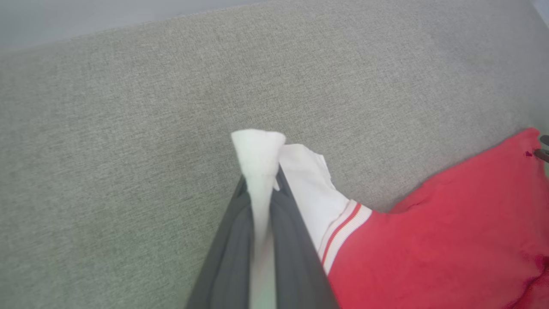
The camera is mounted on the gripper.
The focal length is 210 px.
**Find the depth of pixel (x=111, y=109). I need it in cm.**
15.8cm

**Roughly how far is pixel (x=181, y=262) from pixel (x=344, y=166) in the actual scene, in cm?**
14.6cm

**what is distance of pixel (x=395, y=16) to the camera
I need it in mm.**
244mm

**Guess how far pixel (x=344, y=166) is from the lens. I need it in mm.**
183mm

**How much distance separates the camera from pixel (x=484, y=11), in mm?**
296mm

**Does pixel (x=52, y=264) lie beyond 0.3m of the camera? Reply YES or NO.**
NO

